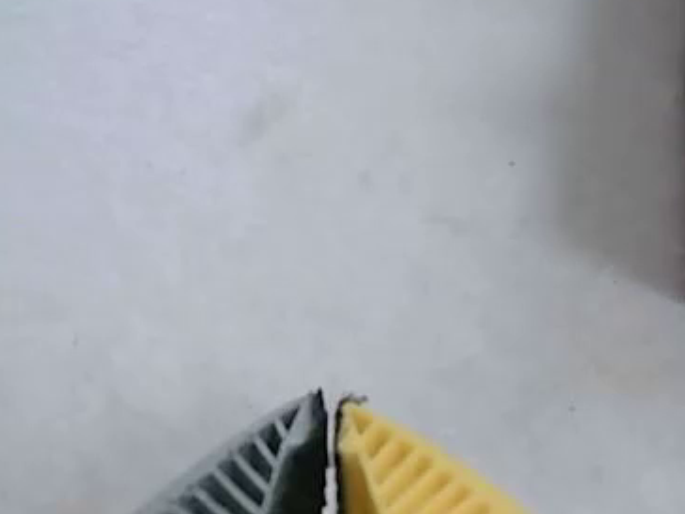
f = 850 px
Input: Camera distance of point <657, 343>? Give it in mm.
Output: 197 mm
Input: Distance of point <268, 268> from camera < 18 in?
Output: yes
